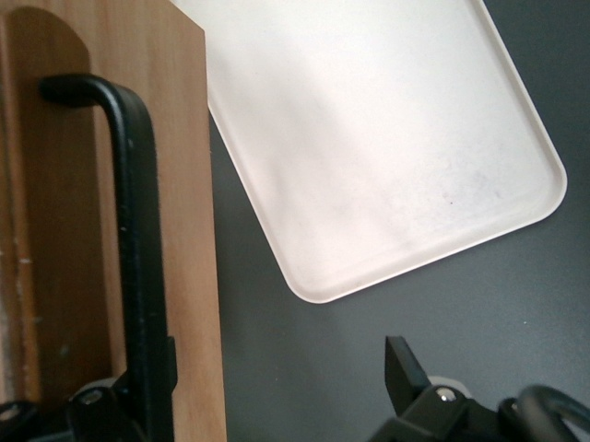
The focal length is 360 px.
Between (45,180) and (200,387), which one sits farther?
(200,387)

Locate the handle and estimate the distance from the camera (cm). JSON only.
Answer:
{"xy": [139, 231], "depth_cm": 10.1}

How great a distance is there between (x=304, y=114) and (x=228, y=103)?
8.8cm

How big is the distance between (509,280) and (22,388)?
0.359m

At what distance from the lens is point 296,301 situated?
389 millimetres

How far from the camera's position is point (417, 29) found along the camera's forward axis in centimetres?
33.4

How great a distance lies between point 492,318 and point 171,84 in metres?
0.336

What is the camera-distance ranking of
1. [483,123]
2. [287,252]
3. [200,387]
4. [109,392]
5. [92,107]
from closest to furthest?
[109,392] → [92,107] → [200,387] → [483,123] → [287,252]

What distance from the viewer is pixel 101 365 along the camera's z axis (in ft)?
0.412

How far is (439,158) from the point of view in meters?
0.337

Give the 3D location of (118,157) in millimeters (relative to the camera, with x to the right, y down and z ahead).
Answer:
(-51, -18, 99)

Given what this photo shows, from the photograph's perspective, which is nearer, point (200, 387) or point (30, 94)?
point (30, 94)

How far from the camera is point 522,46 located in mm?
313

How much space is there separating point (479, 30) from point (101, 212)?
349 millimetres

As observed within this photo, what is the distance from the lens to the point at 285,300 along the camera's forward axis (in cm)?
39.2

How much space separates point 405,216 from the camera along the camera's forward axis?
35.0 centimetres

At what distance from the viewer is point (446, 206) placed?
1.113 ft

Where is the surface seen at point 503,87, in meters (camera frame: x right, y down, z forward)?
(0.185, -0.122, 0.319)
